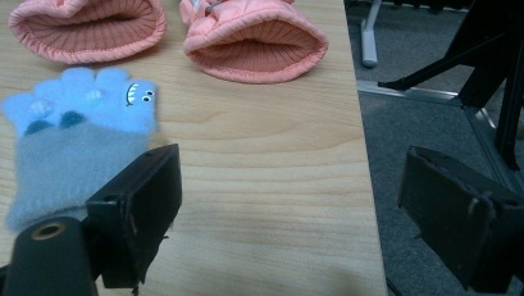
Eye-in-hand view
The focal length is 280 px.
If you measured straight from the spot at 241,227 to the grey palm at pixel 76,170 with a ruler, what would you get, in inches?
about 3.2 inches

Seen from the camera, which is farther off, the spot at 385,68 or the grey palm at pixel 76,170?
the spot at 385,68

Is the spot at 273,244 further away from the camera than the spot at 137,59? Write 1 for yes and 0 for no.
0

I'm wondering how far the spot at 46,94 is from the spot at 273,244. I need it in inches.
about 6.9 inches

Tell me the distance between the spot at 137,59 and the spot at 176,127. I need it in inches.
about 3.6 inches

